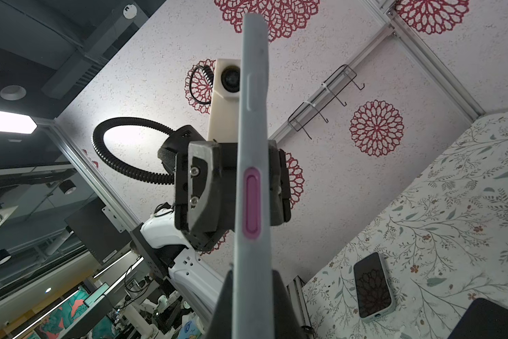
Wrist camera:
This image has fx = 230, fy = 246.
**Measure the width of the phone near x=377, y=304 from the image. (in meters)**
about 0.067 meters

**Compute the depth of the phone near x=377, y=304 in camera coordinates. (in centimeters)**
about 43.0 centimeters

